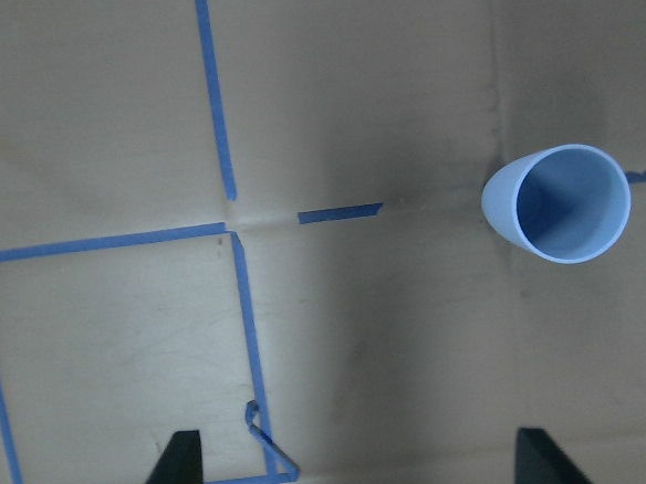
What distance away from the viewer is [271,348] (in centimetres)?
46.0

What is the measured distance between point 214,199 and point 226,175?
0.024m

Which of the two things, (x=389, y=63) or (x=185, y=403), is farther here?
(x=185, y=403)

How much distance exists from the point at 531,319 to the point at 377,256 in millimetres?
149

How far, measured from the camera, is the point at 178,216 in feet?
1.460

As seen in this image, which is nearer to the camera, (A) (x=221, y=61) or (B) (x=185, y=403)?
(A) (x=221, y=61)

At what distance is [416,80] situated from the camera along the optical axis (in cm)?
43.0

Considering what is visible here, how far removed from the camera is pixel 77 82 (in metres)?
0.431

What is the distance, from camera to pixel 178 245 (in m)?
0.448

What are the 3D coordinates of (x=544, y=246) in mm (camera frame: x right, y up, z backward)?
(169, -4, -389)

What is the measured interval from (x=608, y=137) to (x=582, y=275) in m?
0.121

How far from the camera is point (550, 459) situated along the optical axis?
12.4cm

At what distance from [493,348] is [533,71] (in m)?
0.242

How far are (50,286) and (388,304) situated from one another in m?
0.301

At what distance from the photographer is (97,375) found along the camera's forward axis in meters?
0.463

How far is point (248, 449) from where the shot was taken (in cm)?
47.1

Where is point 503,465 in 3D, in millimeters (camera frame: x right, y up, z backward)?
(168, -208, -473)

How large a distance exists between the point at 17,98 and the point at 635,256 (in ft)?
1.805

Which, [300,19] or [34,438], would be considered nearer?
[300,19]

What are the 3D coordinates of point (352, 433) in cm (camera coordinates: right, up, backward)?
(2.7, -17.7, -46.9)

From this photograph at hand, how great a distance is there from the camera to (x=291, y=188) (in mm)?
442
